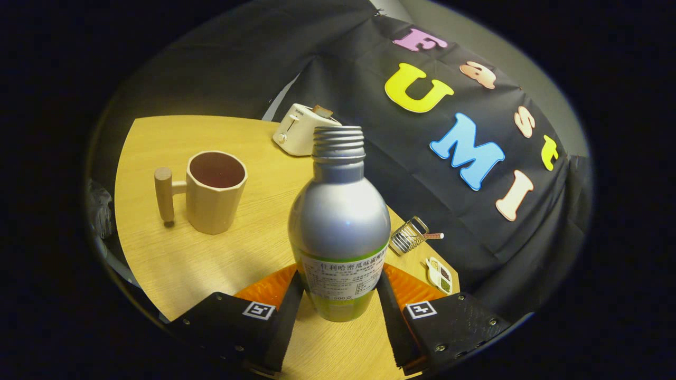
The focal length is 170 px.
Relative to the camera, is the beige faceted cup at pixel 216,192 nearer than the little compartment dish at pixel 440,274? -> Yep
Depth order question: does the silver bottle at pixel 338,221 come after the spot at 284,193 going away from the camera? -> Nope
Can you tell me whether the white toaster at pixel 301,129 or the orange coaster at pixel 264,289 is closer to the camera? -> The orange coaster
